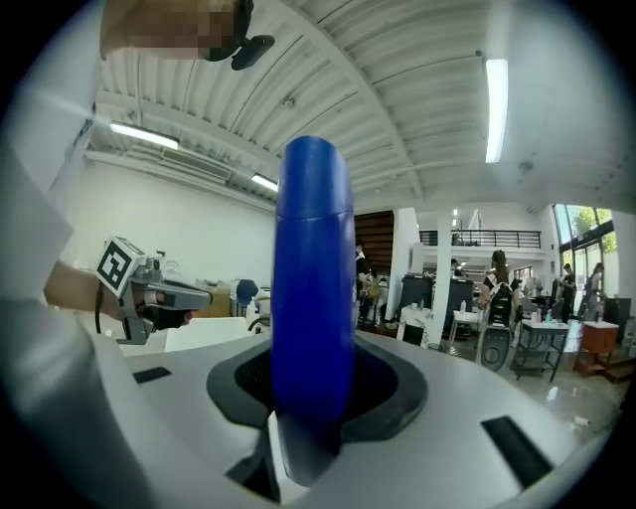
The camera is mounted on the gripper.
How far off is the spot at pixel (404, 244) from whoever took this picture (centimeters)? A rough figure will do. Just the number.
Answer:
325
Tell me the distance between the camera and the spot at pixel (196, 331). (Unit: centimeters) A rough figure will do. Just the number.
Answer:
106
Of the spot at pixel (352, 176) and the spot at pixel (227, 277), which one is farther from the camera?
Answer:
spot at pixel (227, 277)
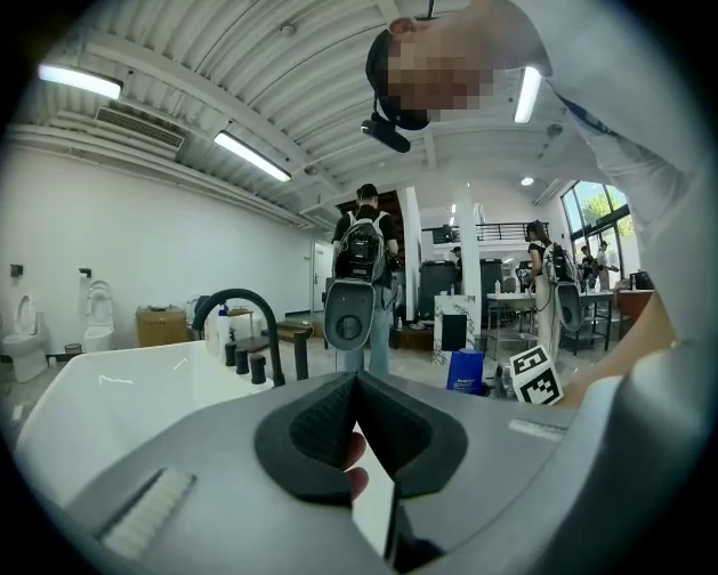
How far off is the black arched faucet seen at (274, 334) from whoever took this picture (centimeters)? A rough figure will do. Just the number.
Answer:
43
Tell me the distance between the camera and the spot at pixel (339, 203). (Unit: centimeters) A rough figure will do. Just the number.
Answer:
325
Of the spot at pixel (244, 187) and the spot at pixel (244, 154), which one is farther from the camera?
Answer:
spot at pixel (244, 187)
